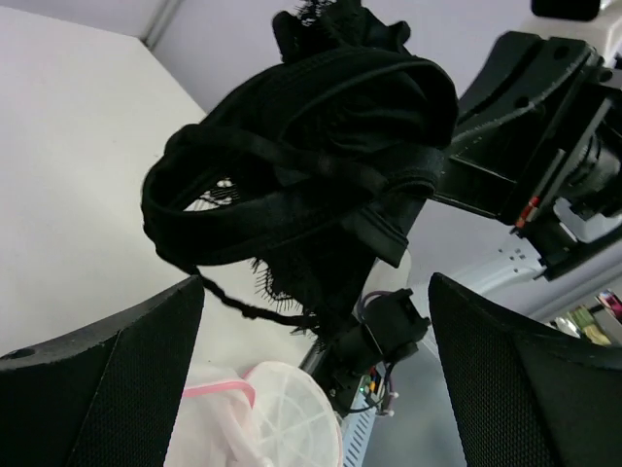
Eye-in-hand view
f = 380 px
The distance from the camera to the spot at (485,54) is 26.1 inches.
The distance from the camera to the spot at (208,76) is 33.7 inches.
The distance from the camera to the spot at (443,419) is 27.5 inches.
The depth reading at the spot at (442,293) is 5.2 inches.
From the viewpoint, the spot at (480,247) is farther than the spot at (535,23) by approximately 21.0 inches.
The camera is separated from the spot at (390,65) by 4.7 inches.
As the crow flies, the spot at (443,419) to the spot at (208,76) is 33.9 inches.
